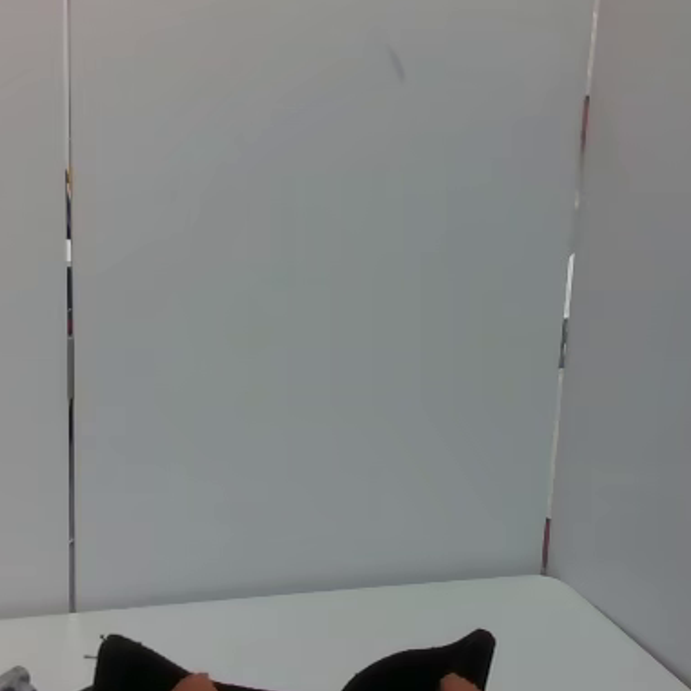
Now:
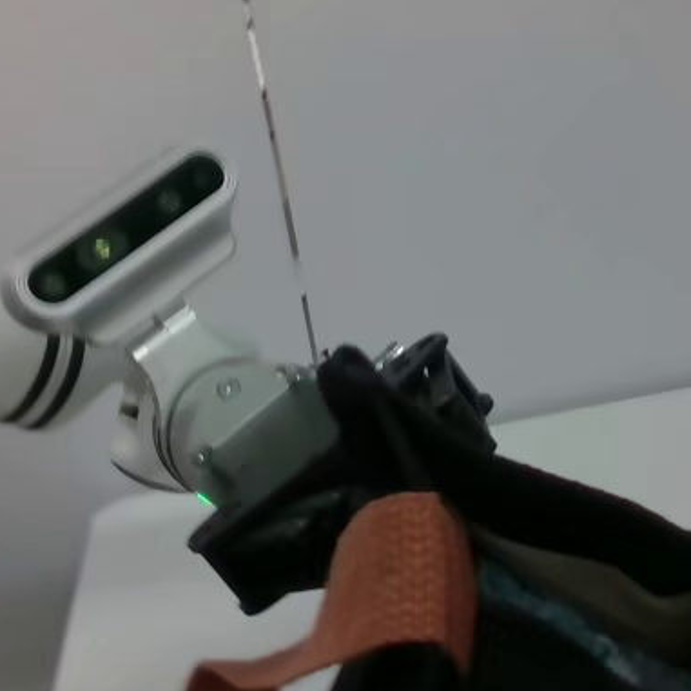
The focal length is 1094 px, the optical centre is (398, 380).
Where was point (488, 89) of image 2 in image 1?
[286, 273]
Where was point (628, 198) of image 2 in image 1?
[400, 395]
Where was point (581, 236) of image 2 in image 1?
[353, 423]
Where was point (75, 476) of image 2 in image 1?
out of view
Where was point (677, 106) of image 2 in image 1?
[451, 319]
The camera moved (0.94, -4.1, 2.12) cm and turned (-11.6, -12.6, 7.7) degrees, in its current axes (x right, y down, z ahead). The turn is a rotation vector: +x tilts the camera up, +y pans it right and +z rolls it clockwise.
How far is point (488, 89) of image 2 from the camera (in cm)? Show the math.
Match in image 1: (286, 273)
Lens distortion: small
With the camera's turn undone = (286, 273) rotated by (11.6, 12.6, -7.7) degrees = (499, 42)
Parallax in y = 42 − 89 = -47 px
Pixels from centre = 42 − 380 = -338 px
Depth = (focal length × move down − pixels from centre × move ahead) / parallax = (1094 × (-4.1) − (-338) × 2.12) / (-47) = (-4485.4 − (-716.56)) / (-47) = -3768.84 / (-47) = 80.2 cm
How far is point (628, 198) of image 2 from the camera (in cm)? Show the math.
Match in image 1: (400, 395)
Lens distortion: small
With the camera's turn undone = (400, 395) rotated by (11.6, 12.6, -7.7) degrees = (634, 151)
Parallax in y = 151 − 198 = -47 px
Pixels from centre = 151 − 380 = -229 px
Depth = (focal length × move down − pixels from centre × move ahead) / parallax = (1094 × (-4.1) − (-229) × 2.12) / (-47) = (-4485.4 − (-485.48)) / (-47) = -3999.92 / (-47) = 85.1 cm
